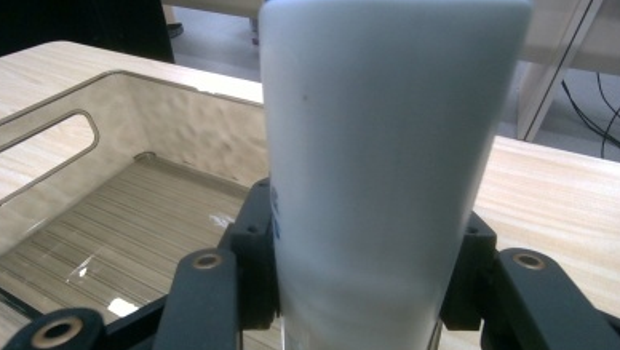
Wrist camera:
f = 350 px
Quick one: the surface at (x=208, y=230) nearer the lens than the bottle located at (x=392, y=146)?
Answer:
No
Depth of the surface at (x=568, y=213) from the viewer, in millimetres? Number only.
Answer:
250
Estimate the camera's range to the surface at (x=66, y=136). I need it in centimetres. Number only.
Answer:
33.1
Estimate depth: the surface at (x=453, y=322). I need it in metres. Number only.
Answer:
0.078
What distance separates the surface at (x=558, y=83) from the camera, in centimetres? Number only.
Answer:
118.4
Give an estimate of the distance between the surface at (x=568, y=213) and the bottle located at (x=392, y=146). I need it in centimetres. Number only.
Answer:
27.1
